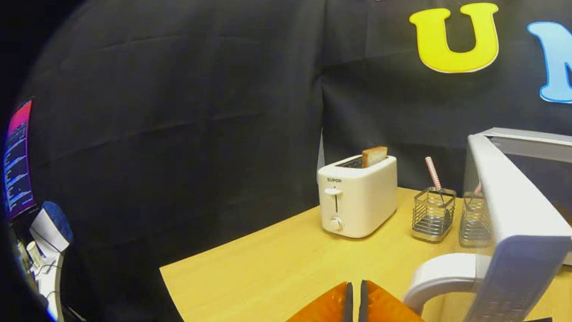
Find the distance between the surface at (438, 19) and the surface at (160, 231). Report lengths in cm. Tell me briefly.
Going straight from the surface at (438, 19) to the surface at (160, 231) covers 118.8 cm.
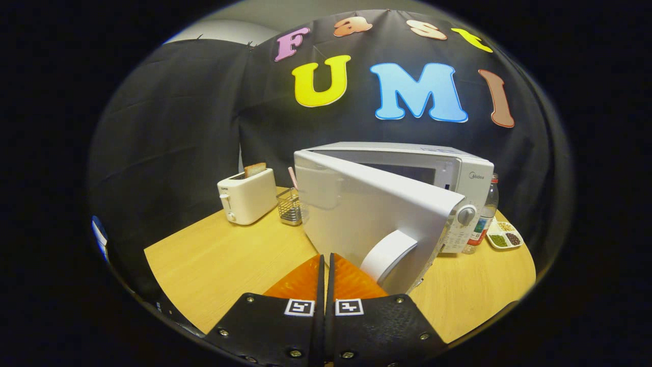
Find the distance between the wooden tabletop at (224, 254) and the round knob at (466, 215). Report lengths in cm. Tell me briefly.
Going straight from the wooden tabletop at (224, 254) to the round knob at (466, 215) covers 55.1 cm.
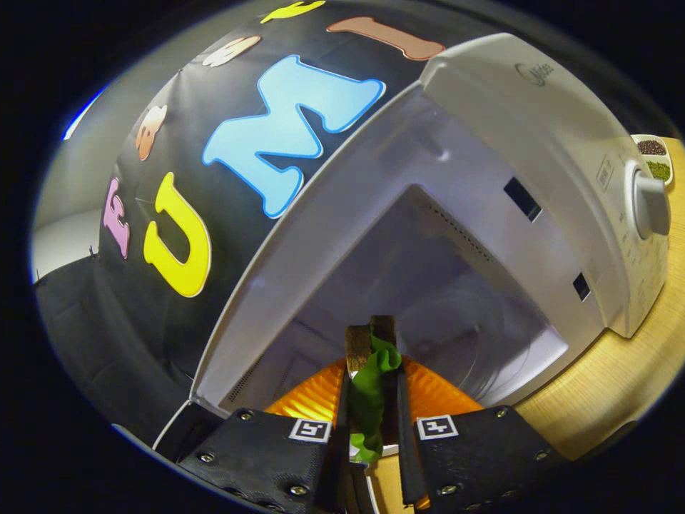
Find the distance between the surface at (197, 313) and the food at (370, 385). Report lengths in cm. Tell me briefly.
Going straight from the surface at (197, 313) to the food at (370, 385) covers 60.1 cm.
